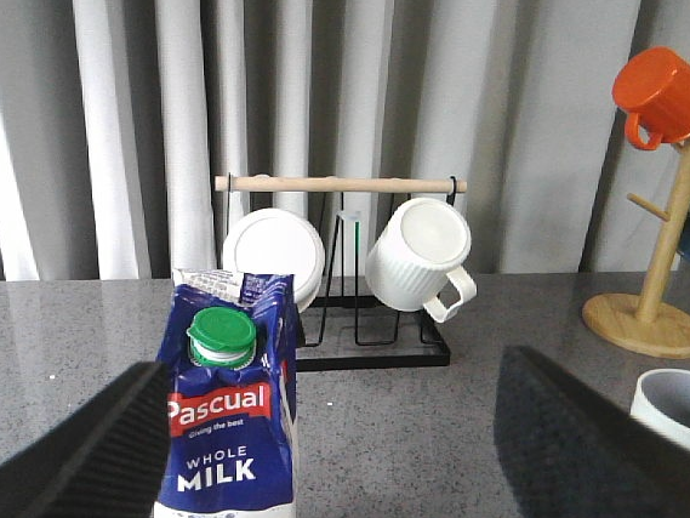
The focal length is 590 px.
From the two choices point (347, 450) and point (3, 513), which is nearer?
point (3, 513)

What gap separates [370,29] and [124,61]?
0.266 metres

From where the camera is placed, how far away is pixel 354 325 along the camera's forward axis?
65.4 centimetres

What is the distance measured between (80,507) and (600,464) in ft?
0.217

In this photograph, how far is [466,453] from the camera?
49.2 cm

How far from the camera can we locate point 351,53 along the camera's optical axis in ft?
2.157

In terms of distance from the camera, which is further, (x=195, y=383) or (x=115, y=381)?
(x=195, y=383)

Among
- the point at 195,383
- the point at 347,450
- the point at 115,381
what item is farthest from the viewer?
the point at 347,450

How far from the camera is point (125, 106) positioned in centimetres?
65.2

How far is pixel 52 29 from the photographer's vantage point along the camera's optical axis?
63.5 cm

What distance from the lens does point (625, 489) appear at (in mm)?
73

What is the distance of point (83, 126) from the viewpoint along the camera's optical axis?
2.276ft

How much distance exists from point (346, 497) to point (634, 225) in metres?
0.588

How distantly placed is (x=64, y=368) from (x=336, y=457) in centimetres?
27.5

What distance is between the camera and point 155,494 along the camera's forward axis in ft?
0.335

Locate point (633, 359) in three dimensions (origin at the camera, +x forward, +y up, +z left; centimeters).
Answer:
(63.9, -10.7, -30.7)

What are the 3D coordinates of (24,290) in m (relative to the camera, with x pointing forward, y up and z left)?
(0.692, -0.036, 0.368)

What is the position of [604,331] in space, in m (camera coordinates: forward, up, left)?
(0.677, -0.082, -0.293)

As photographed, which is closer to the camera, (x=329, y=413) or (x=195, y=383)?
(x=195, y=383)

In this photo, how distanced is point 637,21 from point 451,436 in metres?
0.550

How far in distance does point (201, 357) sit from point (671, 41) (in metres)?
0.699

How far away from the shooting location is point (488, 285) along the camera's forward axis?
31.07 inches

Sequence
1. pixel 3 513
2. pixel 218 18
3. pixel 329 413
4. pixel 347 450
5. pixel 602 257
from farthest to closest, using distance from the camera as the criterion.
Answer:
pixel 602 257
pixel 218 18
pixel 329 413
pixel 347 450
pixel 3 513
